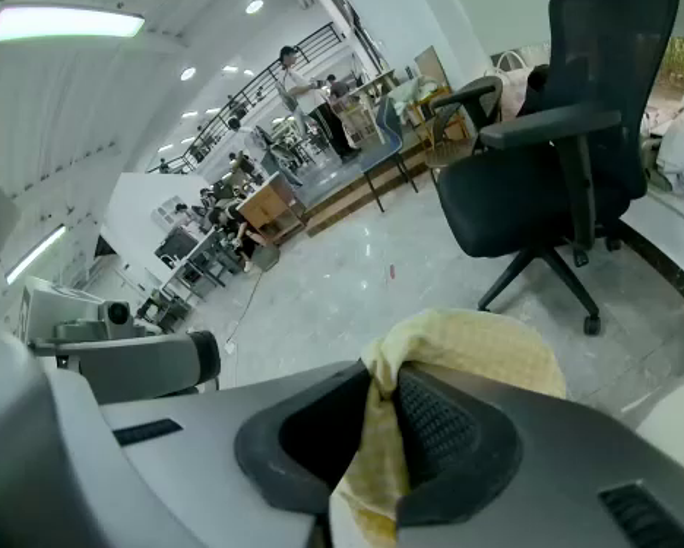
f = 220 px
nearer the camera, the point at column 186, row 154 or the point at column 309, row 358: The point at column 309, row 358
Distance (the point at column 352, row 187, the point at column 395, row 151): 0.94 metres
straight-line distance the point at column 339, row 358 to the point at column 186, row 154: 4.68 metres
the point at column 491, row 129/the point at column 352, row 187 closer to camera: The point at column 491, row 129
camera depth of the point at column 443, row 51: 1.01 metres
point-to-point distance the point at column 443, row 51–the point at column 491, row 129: 1.64 metres
